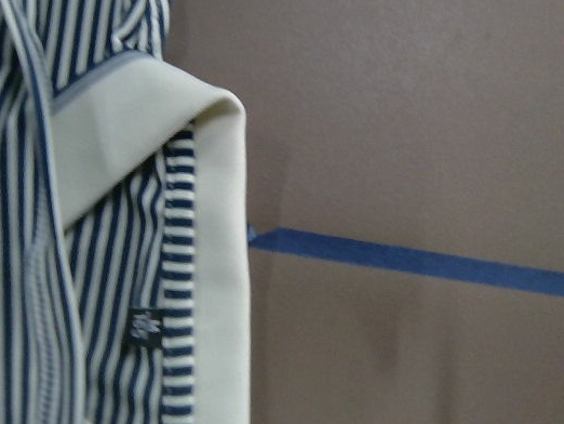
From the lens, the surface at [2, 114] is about 0.19m away.
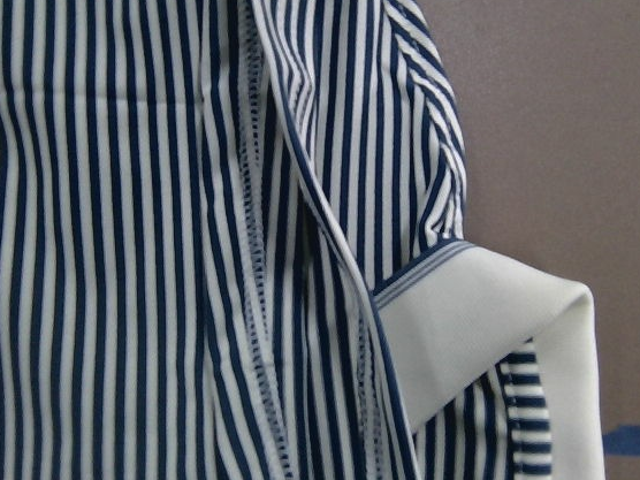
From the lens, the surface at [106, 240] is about 0.17m away.
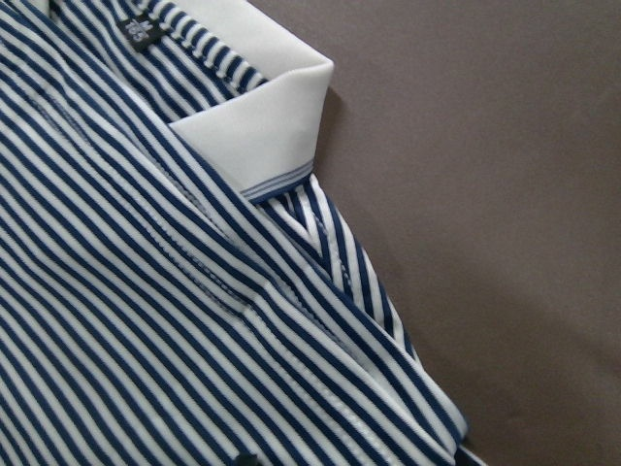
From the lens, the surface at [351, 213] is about 0.16m away.
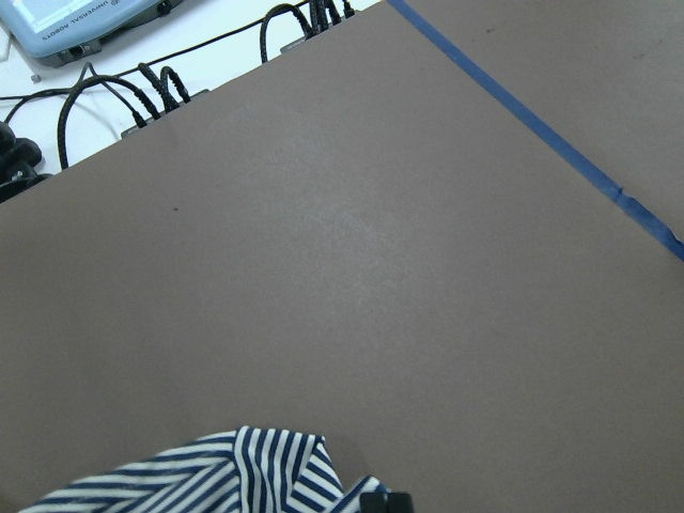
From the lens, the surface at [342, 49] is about 0.36m away.
